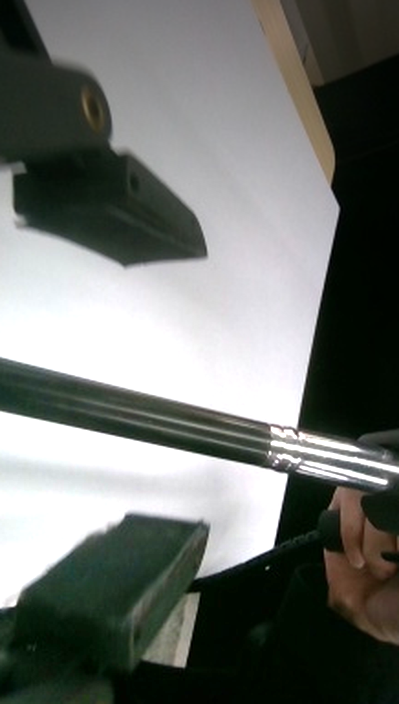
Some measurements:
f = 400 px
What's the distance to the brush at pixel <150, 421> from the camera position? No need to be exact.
95 mm.

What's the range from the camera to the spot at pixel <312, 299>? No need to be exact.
517 mm.

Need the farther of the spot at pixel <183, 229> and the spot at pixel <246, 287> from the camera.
The spot at pixel <246, 287>.

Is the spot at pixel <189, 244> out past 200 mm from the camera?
No.

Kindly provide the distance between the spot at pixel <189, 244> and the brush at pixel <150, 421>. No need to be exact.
43 mm.

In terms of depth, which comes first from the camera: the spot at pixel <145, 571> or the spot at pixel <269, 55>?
The spot at pixel <145, 571>.

